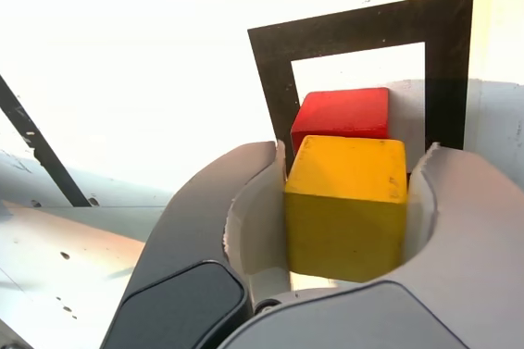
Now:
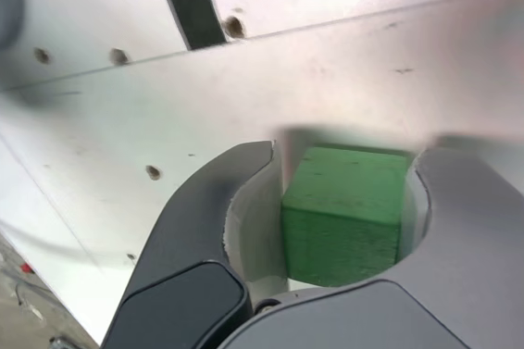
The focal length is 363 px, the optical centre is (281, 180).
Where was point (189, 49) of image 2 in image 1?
[70, 205]
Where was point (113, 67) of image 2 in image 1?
[30, 206]
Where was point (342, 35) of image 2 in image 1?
[140, 210]
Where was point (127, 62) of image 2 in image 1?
[37, 205]
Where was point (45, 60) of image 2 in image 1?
out of view
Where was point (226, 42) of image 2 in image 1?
[88, 205]
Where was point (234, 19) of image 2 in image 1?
[89, 198]
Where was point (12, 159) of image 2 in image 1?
out of view
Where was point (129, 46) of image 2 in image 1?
[37, 199]
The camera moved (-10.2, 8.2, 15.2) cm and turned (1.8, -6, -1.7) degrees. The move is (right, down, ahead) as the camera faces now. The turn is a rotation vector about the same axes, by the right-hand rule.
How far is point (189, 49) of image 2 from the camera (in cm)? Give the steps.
Same point in image 1: (70, 205)
Lens distortion: small
Corrected for the turn = (70, 205) rotated by (-1.8, 6, 1.7) degrees = (117, 209)
Disparity in y = 209 - 49 = 160 px
Pixels from centre = 209 - 180 = 29 px
Depth = (focal length · move down - pixels from centre · move ahead) / disparity = (363 · 8.2 - 29 · 15.2) / 160 = (2976.6 - 440.8) / 160 = 2535.8 / 160 = 15.8 cm
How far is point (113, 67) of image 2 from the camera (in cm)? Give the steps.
Same point in image 1: (30, 206)
Lens distortion: small
Corrected for the turn = (30, 206) rotated by (-1.8, 6, 1.7) degrees = (81, 209)
Disparity in y = 209 - 67 = 142 px
Pixels from centre = 209 - 180 = 29 px
Depth = (focal length · move down - pixels from centre · move ahead) / disparity = (363 · 8.2 - 29 · 15.2) / 142 = (2976.6 - 440.8) / 142 = 2535.8 / 142 = 17.9 cm
